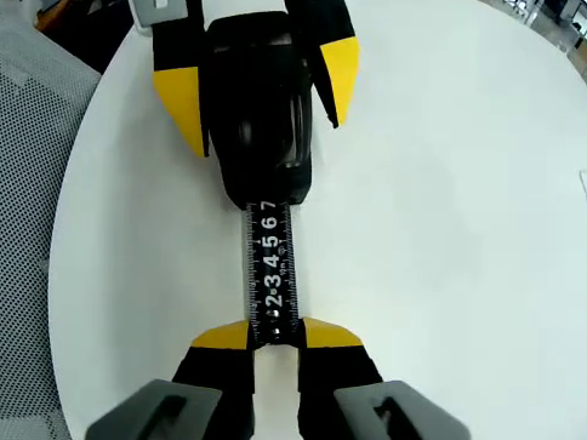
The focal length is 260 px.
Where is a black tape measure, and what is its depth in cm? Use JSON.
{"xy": [273, 314], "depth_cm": 11.5}
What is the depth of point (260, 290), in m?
0.119
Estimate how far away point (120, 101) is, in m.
0.188
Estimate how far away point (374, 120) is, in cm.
16.7
